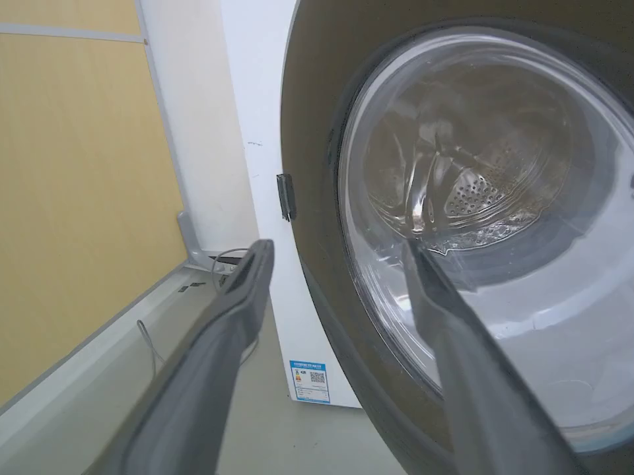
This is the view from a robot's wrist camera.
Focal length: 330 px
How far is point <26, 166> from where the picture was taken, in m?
0.689

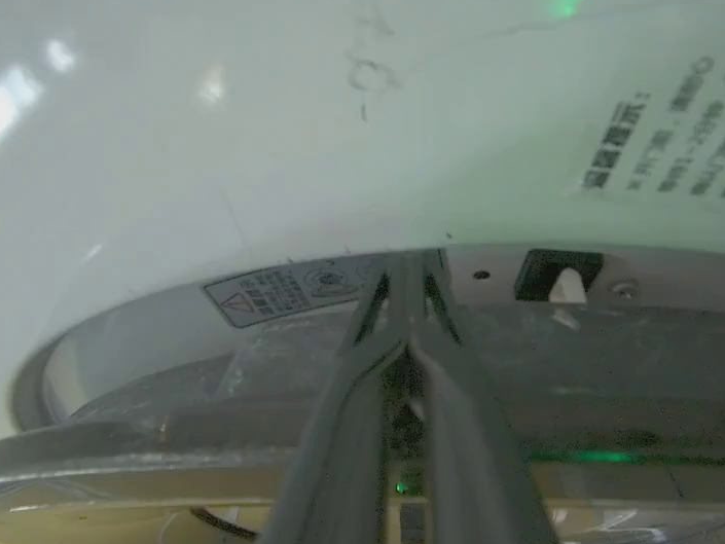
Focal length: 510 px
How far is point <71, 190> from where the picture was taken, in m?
0.108

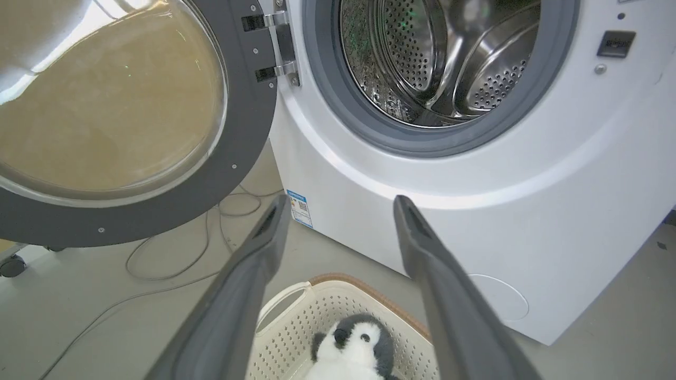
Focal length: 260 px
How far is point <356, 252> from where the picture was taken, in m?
0.649

